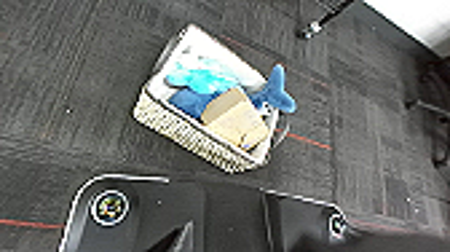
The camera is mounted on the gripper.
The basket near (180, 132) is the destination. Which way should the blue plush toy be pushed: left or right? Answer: left
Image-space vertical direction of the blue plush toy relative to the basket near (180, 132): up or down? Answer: up
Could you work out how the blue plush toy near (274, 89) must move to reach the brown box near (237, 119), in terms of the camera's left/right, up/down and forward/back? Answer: 12.1 centimeters to the left / 9.5 centimeters down / 8.2 centimeters back
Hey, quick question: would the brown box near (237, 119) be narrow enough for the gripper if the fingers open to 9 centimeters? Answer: no
